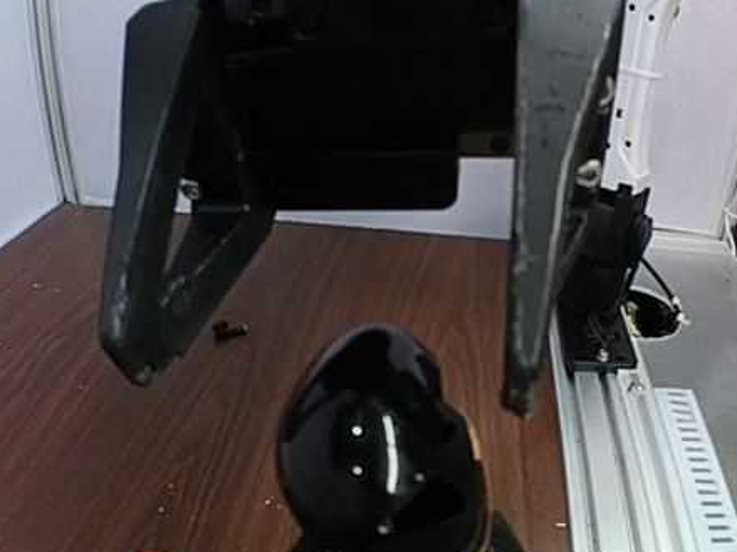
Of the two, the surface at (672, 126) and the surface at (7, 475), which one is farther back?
the surface at (672, 126)

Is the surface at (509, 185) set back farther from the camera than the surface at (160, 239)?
yes

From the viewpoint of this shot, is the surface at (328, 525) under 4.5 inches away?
yes

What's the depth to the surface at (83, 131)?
31.4 inches

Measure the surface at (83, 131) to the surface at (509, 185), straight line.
25.7 inches

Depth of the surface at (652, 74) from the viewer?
15.5 inches

